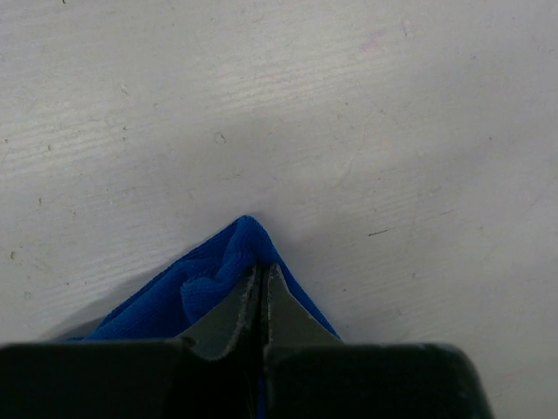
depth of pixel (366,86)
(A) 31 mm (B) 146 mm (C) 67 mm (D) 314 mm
(B) 146 mm

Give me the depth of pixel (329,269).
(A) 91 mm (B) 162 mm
(B) 162 mm

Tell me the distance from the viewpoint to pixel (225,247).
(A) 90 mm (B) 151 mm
(B) 151 mm

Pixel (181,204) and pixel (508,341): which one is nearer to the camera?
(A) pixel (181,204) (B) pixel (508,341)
(A) pixel (181,204)

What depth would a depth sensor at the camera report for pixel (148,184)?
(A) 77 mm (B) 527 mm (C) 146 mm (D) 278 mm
(C) 146 mm

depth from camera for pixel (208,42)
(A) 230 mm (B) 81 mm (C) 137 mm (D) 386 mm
(C) 137 mm

